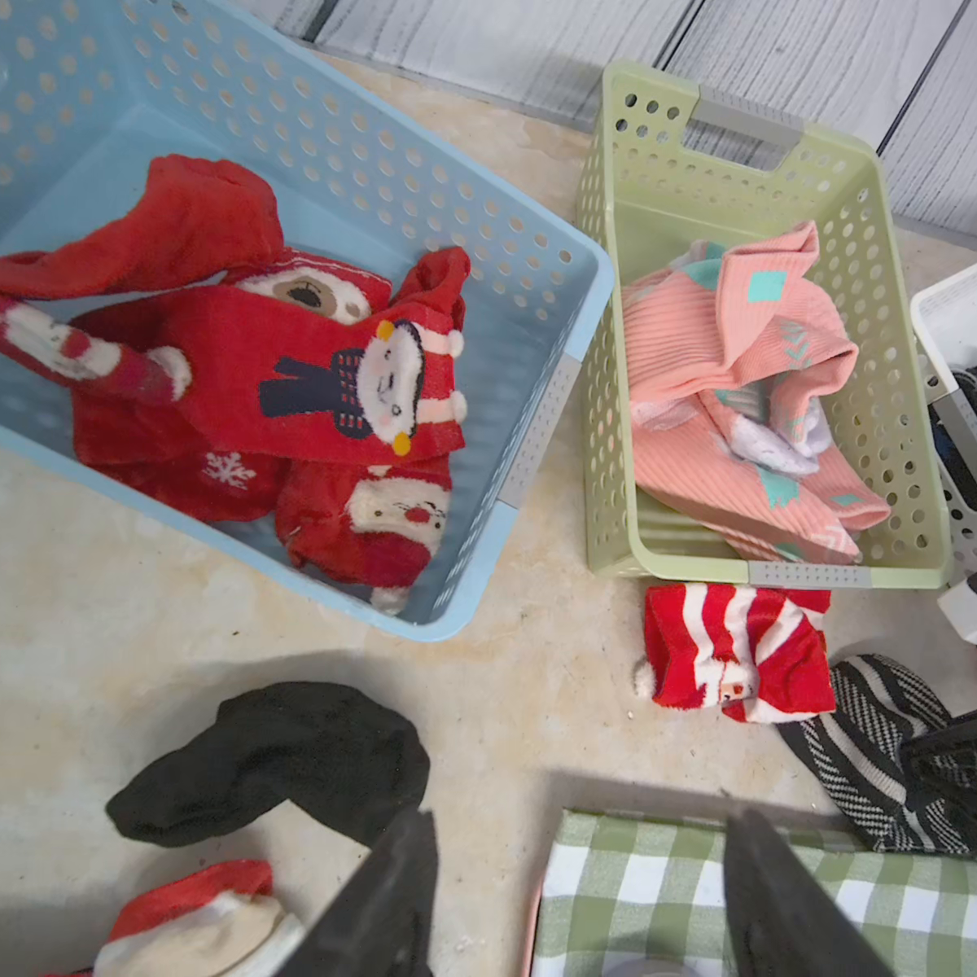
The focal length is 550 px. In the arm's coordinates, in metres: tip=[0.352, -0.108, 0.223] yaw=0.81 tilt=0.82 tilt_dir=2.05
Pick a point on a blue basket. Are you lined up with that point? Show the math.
Blue basket: pixel (125, 83)
Going straight down, the gripper lands at: (434, 739)
Offset right in the picture ≈ -0.187 m
Offset up in the picture ≈ 0.321 m
Picture right, in the arm's axes = (cos(yaw), sin(yaw)) = (cos(0.81), sin(0.81)) = (0.689, 0.724)
Picture up, in the arm's axes = (-sin(yaw), cos(yaw)) = (-0.724, 0.689)
Move = offset right * picture right + offset up * picture up = -0.187 * (0.689, 0.724) + 0.321 * (-0.724, 0.689) = (-0.361, 0.086) m
New position = tip + move = (0.352, -0.108) + (-0.361, 0.086) = (-0.009, -0.022) m
Length of the move = sqrt((-0.361)^2 + 0.086^2) = 0.371 m
Lined up (within 0.02 m)? 0.371 >= 0.02, so no
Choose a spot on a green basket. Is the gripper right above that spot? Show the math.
Green basket: pixel (663, 194)
Going straight down, the gripper lands at: (434, 739)
Offset right in the picture ≈ 0.139 m
Offset up in the picture ≈ 0.347 m
Picture right, in the arm's axes = (cos(yaw), sin(yaw)) = (cos(0.81), sin(0.81)) = (0.689, 0.724)
Picture up, in the arm's axes = (-sin(yaw), cos(yaw)) = (-0.724, 0.689)
Move = offset right * picture right + offset up * picture up = 0.139 * (0.689, 0.724) + 0.347 * (-0.724, 0.689) = (-0.155, 0.340) m
New position = tip + move = (0.352, -0.108) + (-0.155, 0.340) = (0.197, 0.232) m
Length of the move = sqrt((-0.155)^2 + 0.340^2) = 0.374 m
Lined up (within 0.02 m)? 0.374 >= 0.02, so no
